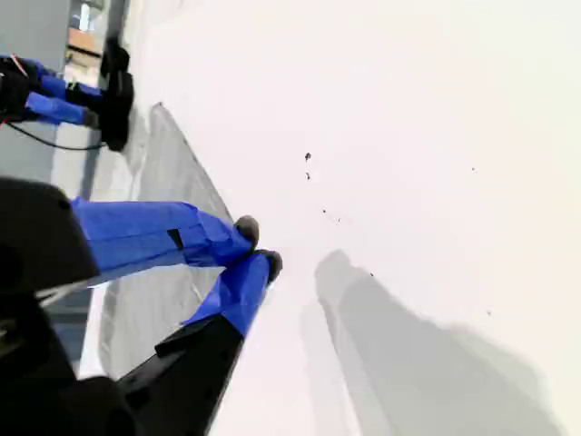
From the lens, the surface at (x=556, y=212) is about 9.1 cm away.
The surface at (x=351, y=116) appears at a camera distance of 15.4 cm.
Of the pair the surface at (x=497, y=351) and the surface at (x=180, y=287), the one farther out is the surface at (x=180, y=287).
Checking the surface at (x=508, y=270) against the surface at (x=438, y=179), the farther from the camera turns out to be the surface at (x=438, y=179).
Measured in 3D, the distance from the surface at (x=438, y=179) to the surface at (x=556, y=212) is 3.3 cm.
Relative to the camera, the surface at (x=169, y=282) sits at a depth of 30.9 cm.
